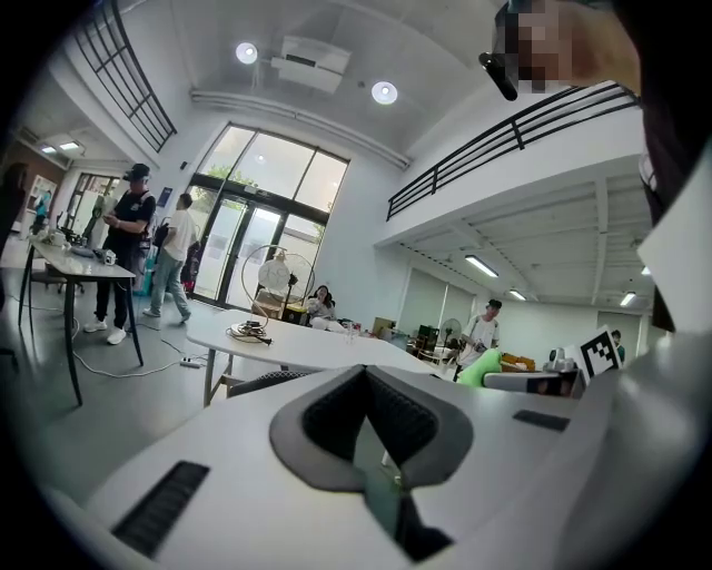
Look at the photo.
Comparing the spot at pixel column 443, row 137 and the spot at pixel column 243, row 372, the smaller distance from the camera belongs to the spot at pixel column 243, row 372.
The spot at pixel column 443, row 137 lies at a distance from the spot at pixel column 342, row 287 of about 411 centimetres.
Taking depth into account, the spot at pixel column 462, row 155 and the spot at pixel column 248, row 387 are 361 centimetres apart.
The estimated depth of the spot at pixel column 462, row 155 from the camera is 213 centimetres.
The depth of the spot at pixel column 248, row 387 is 31 centimetres.
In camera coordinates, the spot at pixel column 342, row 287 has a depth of 375 centimetres.
